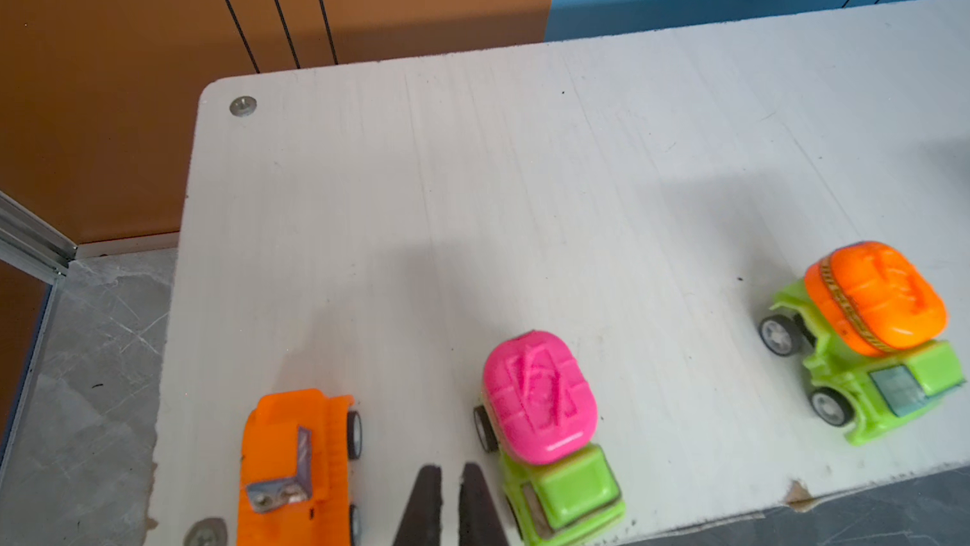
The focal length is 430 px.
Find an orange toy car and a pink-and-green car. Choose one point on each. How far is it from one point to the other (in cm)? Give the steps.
Orange toy car: pixel (297, 543), depth ~ 10.9 cm
Pink-and-green car: pixel (536, 415), depth ~ 10.5 cm
Offset in the image plane ~ 6.8 cm
Depth offset = 10.9 - 10.5 = 0.4 cm
Total distance = sqrt(offset in the image plane**2 + depth offset**2) = sqrt(6.8**2 + 0.4**2) = 6.8 cm
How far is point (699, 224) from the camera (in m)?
0.172
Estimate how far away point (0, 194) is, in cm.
47.8
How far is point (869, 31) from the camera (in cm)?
22.6
